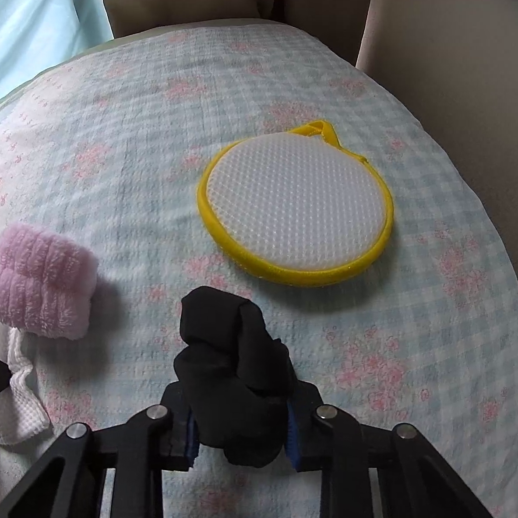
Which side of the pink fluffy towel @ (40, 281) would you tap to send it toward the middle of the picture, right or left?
Left
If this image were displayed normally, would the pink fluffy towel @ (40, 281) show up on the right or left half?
Left
